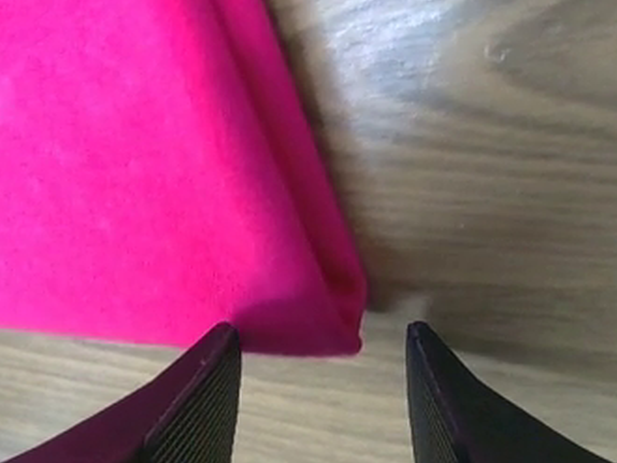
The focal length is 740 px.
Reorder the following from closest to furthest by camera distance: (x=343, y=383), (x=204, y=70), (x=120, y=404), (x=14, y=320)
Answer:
(x=120, y=404)
(x=204, y=70)
(x=343, y=383)
(x=14, y=320)

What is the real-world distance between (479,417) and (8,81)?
0.116 metres

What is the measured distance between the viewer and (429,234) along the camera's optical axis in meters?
0.135

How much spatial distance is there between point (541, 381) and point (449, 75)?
6.5 cm

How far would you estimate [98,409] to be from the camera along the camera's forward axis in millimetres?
252

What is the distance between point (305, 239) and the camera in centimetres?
14.0

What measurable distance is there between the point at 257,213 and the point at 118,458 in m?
0.064

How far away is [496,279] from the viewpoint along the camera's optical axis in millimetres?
133

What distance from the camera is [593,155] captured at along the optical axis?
11.0 cm

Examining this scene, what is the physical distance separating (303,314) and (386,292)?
0.058 feet

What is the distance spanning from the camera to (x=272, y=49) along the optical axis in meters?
0.125

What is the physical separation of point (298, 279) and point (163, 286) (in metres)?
0.035

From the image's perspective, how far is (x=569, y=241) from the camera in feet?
0.396

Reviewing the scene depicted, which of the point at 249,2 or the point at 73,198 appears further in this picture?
the point at 73,198

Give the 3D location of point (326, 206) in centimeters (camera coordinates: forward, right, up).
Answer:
(13.9, 0.3, 0.5)

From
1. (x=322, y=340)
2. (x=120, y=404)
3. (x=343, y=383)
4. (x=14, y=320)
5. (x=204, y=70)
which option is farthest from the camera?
(x=14, y=320)

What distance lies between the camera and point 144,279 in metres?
0.162

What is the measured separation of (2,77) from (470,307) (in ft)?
0.344

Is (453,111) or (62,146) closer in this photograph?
(453,111)

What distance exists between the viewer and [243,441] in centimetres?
21.4

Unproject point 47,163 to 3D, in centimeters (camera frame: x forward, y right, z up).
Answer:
(16.0, -5.5, 1.5)

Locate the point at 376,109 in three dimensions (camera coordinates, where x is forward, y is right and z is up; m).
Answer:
(0.125, 0.012, 0.021)

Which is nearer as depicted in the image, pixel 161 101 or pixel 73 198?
pixel 161 101
